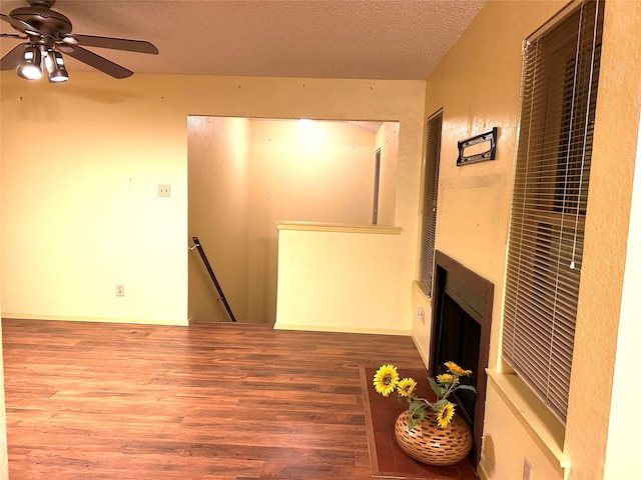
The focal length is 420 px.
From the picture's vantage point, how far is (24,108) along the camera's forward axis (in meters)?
3.82

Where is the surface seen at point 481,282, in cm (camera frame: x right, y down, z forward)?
(77, 20, 201)

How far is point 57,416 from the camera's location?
2355 mm

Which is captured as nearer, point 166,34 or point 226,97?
point 166,34

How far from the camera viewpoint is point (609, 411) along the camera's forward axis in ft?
3.50

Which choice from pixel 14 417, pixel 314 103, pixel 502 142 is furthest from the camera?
pixel 314 103

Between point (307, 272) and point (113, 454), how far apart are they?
224cm

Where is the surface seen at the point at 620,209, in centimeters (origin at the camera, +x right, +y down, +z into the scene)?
(75, -8, 105)

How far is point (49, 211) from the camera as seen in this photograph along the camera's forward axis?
12.9ft

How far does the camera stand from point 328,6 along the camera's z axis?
88.3 inches

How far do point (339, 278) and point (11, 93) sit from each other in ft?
11.2

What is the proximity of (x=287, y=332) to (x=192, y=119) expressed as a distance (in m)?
2.23

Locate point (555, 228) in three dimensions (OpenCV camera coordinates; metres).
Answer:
(0.83, -0.04, 1.47)

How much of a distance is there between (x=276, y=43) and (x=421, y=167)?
1703mm

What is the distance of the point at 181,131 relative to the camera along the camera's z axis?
3.81 m

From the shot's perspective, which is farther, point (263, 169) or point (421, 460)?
point (263, 169)

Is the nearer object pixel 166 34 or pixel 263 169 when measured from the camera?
pixel 166 34

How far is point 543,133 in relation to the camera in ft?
5.16

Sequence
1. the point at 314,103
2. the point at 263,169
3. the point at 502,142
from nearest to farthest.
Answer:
the point at 502,142 → the point at 314,103 → the point at 263,169

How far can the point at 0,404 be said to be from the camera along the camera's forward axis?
907mm

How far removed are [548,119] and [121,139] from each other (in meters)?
3.55

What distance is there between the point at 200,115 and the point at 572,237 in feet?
10.9

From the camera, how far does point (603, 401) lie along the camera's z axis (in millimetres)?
1088
